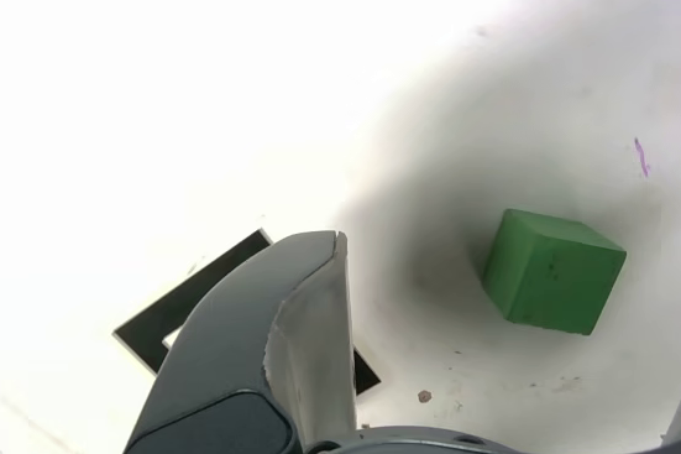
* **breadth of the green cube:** 55 mm
